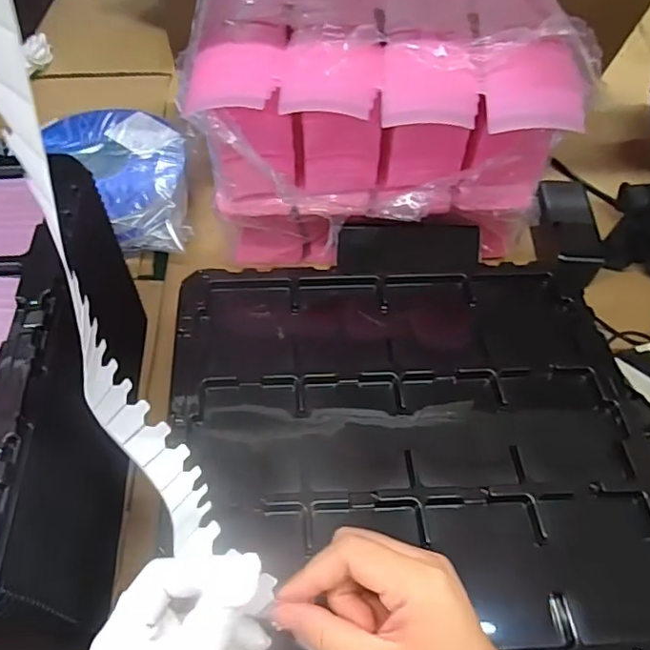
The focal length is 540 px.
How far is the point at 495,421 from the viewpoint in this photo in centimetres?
44.2

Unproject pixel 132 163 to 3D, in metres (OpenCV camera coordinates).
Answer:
(-0.231, -0.193, 0.642)

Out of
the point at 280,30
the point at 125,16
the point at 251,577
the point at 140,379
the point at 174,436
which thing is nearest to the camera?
the point at 251,577

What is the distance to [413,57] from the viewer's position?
0.448 m

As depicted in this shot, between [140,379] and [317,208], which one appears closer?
[317,208]

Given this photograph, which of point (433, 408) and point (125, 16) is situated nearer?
point (433, 408)

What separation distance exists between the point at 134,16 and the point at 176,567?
1029mm

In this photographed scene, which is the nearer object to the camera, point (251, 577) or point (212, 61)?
point (251, 577)

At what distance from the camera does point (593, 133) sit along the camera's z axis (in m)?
0.818

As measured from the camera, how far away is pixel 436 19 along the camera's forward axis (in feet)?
1.595

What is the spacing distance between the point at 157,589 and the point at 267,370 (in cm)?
35.3

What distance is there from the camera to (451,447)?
17.03 inches

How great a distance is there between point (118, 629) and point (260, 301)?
0.390 meters

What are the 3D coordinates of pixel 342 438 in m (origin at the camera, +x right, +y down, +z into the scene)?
(0.014, 0.092, 0.438)

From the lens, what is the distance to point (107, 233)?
0.482 metres

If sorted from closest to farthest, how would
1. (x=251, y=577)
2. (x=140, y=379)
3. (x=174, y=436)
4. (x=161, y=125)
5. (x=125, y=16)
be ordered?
1. (x=251, y=577)
2. (x=174, y=436)
3. (x=140, y=379)
4. (x=161, y=125)
5. (x=125, y=16)

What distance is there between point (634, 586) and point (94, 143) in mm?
712

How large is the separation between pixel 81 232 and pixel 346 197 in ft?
0.861

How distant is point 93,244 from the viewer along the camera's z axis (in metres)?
0.449

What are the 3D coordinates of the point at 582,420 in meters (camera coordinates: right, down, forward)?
(0.240, 0.090, 0.523)

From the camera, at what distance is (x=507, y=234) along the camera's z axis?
0.623 metres

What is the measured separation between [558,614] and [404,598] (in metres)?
0.172

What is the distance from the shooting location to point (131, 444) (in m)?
0.339
